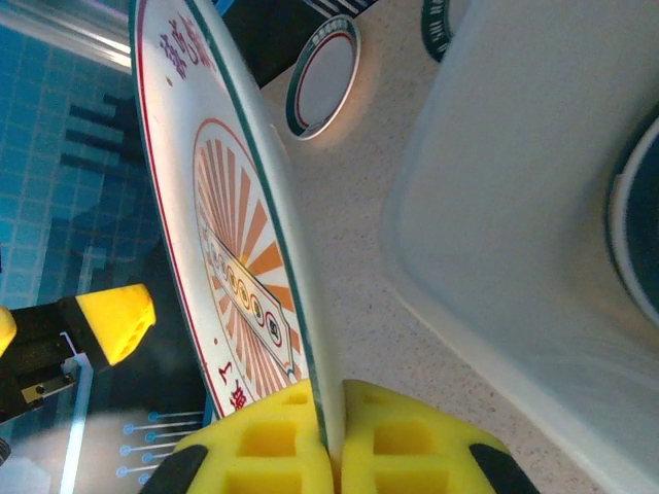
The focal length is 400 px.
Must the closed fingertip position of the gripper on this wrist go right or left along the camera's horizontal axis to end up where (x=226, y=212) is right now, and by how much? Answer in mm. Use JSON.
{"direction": "left", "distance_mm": 39}

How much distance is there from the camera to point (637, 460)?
0.108 m

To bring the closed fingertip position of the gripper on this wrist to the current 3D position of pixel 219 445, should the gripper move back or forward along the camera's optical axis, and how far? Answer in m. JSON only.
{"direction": "back", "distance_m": 0.030}

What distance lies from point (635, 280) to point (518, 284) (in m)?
0.059

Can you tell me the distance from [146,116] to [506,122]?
0.548ft

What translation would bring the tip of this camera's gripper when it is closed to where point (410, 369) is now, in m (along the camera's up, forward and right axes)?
(-0.082, 0.300, 0.076)

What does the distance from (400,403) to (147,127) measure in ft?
0.524

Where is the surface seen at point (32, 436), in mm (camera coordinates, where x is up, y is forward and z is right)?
(-288, 619, -463)

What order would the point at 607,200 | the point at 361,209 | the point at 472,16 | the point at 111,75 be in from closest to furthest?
the point at 472,16, the point at 607,200, the point at 361,209, the point at 111,75

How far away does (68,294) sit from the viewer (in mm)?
644

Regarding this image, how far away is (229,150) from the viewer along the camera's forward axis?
0.123m

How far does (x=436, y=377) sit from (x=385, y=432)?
32.1 cm

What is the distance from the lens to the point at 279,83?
73.2 cm

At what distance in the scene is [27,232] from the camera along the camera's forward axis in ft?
2.024

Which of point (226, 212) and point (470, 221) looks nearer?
point (226, 212)

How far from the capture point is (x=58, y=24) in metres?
0.635

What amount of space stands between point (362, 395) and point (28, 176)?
2.422 ft

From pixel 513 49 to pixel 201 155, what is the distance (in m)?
0.145

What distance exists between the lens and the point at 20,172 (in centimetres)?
61.7

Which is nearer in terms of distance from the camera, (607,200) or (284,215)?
(284,215)

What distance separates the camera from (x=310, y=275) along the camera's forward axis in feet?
0.209

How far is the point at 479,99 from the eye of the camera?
0.604ft

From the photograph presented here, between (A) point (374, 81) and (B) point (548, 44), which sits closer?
(B) point (548, 44)

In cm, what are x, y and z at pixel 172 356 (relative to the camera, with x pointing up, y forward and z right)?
(-19.7, 74.9, -29.6)

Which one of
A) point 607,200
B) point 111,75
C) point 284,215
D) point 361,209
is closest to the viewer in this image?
point 284,215

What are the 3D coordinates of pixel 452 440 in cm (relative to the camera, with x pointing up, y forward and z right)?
(-3.0, 6.3, 1.9)

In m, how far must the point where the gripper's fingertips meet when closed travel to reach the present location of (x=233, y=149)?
0.077
